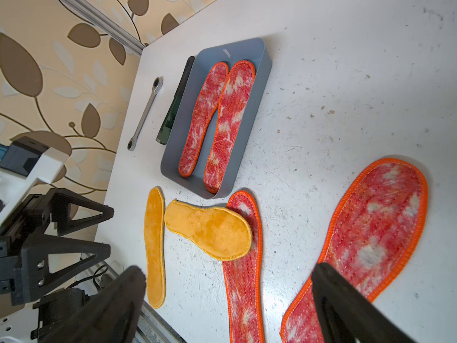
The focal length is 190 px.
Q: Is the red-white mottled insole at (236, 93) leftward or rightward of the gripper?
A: Right.
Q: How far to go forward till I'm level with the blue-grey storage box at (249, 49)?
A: 0.342 m.
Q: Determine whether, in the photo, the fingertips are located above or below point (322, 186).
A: Below.
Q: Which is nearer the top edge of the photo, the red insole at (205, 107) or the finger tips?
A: The red insole at (205, 107).
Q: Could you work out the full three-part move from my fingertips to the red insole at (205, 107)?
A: Left: 0.043 m / up: 0.012 m / forward: 0.359 m.
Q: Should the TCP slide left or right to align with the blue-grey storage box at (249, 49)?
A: Right.
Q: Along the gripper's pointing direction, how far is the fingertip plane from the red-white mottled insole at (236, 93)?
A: 0.319 m.
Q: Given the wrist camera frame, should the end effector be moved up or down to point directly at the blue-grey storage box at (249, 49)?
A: Up.
